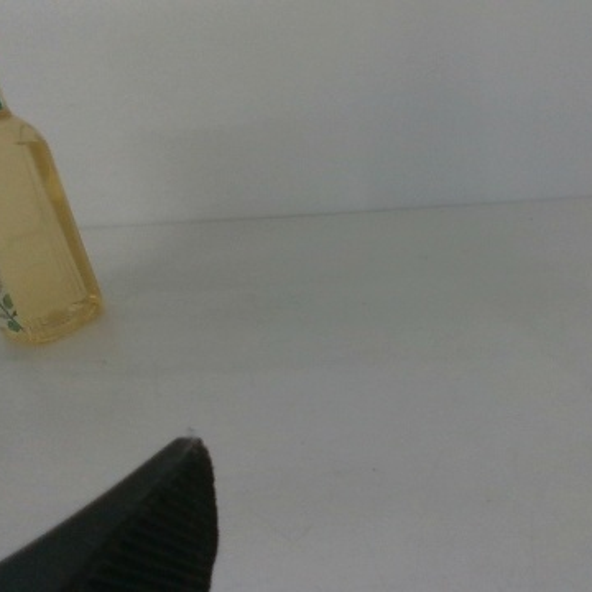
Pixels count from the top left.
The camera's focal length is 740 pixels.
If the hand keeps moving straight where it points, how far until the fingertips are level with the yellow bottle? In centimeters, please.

34.3 cm

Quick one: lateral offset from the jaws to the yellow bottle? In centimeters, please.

Left: 24.2 cm

